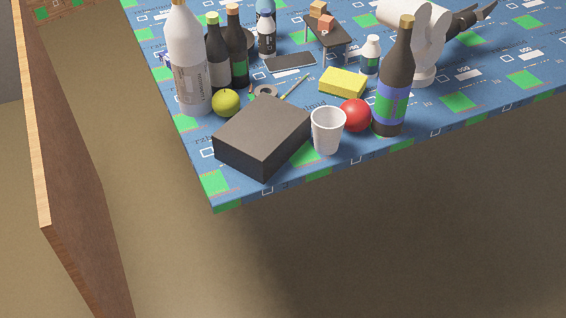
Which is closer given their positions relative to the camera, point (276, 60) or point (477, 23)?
point (276, 60)

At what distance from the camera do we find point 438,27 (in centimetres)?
119.4

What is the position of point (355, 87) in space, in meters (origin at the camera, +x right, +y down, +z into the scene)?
(0.187, -0.185, 1.259)

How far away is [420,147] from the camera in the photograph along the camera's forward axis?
2454 mm

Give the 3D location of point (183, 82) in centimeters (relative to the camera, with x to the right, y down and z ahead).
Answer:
(-23.9, -18.3, 116.5)

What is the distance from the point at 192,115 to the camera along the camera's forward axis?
1.237 meters

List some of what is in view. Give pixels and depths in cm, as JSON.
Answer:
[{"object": "bottle", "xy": [395, 82], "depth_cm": 106.7}, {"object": "block", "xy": [318, 8], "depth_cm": 139.4}]

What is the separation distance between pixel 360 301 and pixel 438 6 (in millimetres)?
1149

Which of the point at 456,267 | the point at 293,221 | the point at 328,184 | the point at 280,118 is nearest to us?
the point at 280,118

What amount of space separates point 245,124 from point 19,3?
2.827ft

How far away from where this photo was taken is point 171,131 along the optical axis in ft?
8.375

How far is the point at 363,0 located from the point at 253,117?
2.528ft

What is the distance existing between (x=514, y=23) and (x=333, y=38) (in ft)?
2.069

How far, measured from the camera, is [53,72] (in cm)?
177.6

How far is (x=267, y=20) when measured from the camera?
52.71 inches

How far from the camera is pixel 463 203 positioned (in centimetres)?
220.5

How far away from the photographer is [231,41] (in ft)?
3.995

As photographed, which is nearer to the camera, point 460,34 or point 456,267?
point 460,34
